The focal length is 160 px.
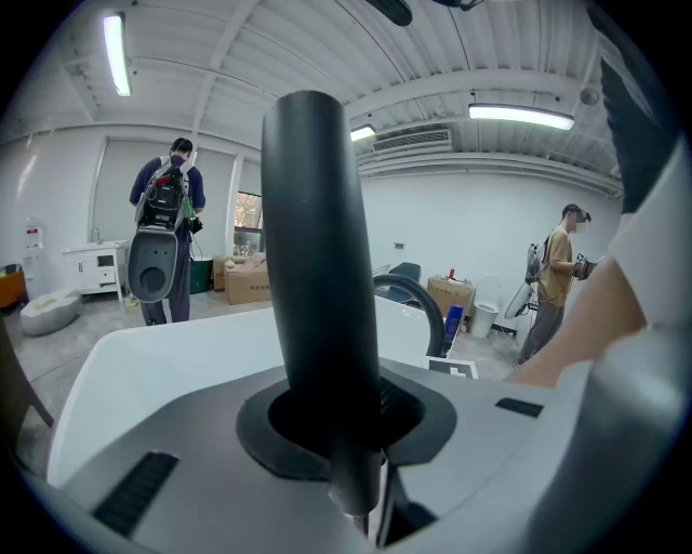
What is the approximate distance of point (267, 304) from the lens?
7.070 feet

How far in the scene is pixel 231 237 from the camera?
2762mm

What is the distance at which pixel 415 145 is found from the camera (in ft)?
6.337

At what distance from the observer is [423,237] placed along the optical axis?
2679 millimetres

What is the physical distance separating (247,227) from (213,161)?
148.5 cm

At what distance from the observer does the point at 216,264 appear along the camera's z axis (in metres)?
2.135

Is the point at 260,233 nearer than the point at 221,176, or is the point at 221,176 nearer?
the point at 221,176

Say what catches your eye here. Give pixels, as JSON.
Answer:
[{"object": "black shower head handle", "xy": [320, 271]}]

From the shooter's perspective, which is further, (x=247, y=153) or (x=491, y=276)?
(x=247, y=153)

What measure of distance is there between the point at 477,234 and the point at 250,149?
14.362 feet

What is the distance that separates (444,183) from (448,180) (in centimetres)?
8.2

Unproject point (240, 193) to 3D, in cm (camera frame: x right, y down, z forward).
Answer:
(-204.8, -173.1, 276.4)

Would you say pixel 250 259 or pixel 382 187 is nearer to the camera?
pixel 250 259

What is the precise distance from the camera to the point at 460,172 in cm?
208.5

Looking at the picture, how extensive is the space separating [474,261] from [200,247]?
469.3 centimetres

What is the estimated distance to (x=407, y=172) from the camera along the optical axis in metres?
2.609

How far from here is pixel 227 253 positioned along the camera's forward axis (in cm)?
277.6

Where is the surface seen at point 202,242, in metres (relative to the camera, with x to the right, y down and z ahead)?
(-2.542, -0.653, 2.411)
